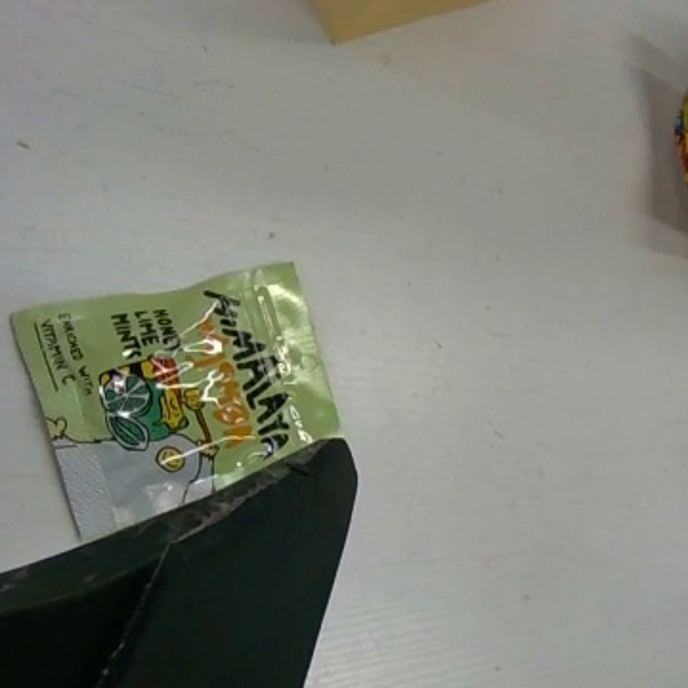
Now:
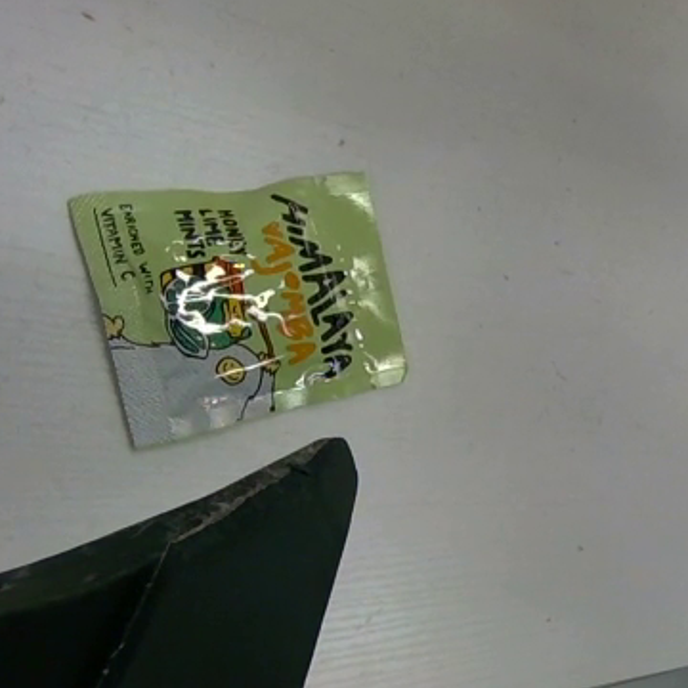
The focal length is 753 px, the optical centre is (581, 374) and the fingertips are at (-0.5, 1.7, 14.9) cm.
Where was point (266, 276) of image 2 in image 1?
[201, 368]
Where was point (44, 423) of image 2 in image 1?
out of view
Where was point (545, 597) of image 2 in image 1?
[494, 646]
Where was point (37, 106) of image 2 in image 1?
out of view
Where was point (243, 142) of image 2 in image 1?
[176, 245]
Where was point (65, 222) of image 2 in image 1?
[8, 335]
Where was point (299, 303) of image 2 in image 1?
[234, 390]
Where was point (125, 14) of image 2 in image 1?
[58, 139]
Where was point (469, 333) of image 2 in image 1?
[404, 401]
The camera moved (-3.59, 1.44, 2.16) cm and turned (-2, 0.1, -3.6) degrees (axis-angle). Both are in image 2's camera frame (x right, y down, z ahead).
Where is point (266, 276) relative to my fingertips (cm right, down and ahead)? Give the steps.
Match in image 1: (201, 368)
Lens distortion: small
With the camera's turn undone = (201, 368) rotated by (2, -0.1, 3.6) degrees = (201, 318)
Disparity in x = 201 − 266 = -65 px
Pixels from centre = 201 − 581 = -380 px
Depth = (focal length × move right − pixels from centre × move ahead) / disparity = (753 × (-3.59) − (-380) × 2.16) / (-65) = (-2703.27 − (-820.8)) / (-65) = -1882.47 / (-65) = 29.0 cm
Right of the camera = (x − centre x) × depth / focal length = (266 − 581) × 29.0 / 753 = -12.1 cm
Down from the camera = (y − centre y) × depth / focal length = (276 − 374) × 29.0 / 753 = -3.8 cm
From the fingertips = (right, down, depth) − fingertips = (-12.1, -3.8, 29.0) − (-0.5, 1.7, 14.9) = (-11.6, -5.5, 14.1) cm
Would closing now pinch that exact spot? no
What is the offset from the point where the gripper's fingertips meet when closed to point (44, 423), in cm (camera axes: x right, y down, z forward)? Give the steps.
Match in image 1: out of view, so can't triangulate
Depth by eye ≈ 24.3 cm
Right of the camera ≈ -17.6 cm
Down from the camera ≈ 1.6 cm
From the fingertips = (right, down, depth) − fingertips = (-17.6, 1.6, 24.3) − (-0.5, 1.7, 14.9) = (-17.1, -0.1, 9.4) cm
Would closing now pinch that exact spot? no
